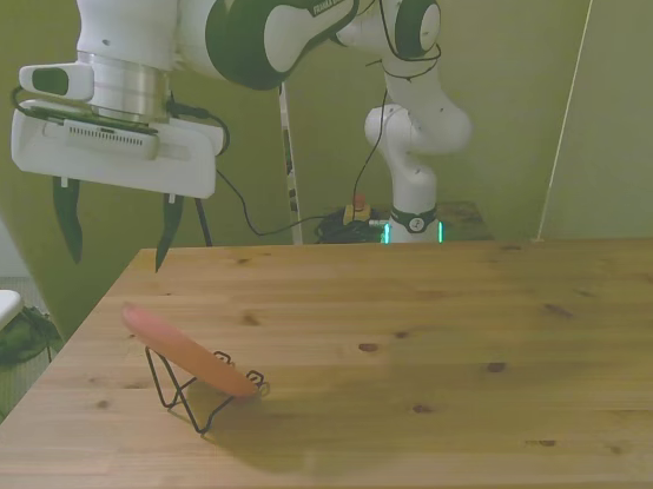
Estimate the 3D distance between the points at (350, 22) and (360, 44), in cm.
4.1
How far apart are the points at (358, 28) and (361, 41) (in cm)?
2.6
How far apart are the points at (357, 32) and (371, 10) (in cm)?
4.8
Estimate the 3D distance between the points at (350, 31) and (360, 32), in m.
0.020
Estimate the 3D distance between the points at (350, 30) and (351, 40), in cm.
2.4
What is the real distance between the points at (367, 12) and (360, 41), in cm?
6.5
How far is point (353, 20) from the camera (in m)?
0.773
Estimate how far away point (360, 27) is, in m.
0.774
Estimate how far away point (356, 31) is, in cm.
78.3
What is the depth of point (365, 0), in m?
0.680
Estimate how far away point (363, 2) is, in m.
0.680
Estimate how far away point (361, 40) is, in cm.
79.7
